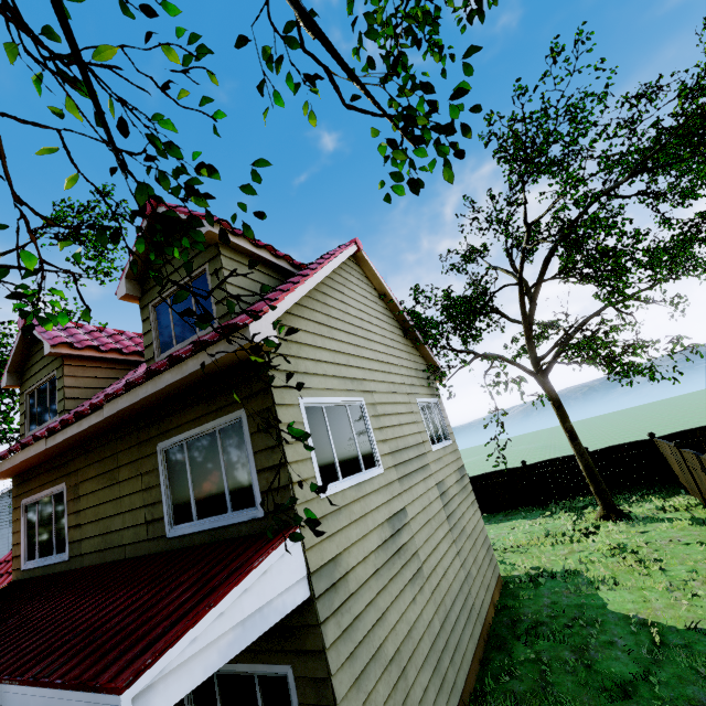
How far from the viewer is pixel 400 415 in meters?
8.08

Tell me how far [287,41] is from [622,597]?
37.7 ft

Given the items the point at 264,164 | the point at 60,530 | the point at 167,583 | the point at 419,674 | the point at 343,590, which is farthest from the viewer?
the point at 60,530

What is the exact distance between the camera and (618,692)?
5.44m

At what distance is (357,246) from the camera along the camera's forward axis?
29.1 feet

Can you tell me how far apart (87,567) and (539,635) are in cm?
879

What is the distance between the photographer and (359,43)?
327cm

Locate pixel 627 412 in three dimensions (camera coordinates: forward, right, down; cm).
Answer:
(5622, 4366, 940)

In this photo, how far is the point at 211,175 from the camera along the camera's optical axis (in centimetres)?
315

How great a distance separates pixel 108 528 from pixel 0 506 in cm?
3574

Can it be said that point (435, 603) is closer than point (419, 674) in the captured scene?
No

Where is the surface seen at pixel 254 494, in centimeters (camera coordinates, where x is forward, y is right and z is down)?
(463, -129, 186)

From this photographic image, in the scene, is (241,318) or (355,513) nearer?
(241,318)

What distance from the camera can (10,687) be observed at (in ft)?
9.87

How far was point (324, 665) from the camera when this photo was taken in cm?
380

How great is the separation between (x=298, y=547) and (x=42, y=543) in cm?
675

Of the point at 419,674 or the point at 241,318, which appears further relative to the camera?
the point at 419,674

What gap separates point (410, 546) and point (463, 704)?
2577 millimetres

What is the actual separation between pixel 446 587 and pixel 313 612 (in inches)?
158

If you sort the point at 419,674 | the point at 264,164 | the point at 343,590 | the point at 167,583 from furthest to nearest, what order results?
the point at 419,674
the point at 343,590
the point at 167,583
the point at 264,164

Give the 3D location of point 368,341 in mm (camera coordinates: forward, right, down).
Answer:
(8031, 364, -264)

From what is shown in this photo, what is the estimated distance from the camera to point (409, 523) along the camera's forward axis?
6535 mm

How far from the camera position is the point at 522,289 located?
13.6m
